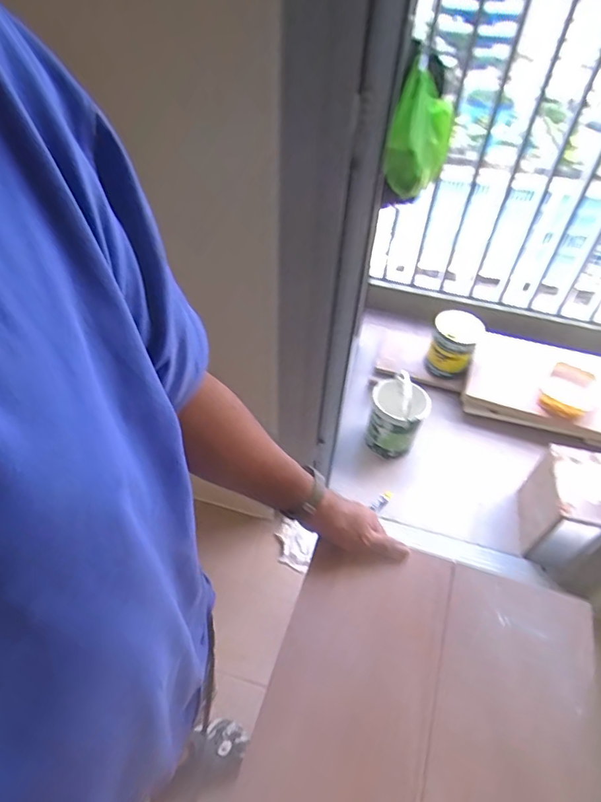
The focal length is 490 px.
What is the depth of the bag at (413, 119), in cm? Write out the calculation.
Endpoints: (421, 51), (385, 205)
Real span ≈ 37.2 cm
Apparent span = √((421 - 385)² + (205 - 51)²) = 158 px
Distance from the camera = focal length · real span / apparent span = 490 · 37.2 / 158 = 115.4 cm
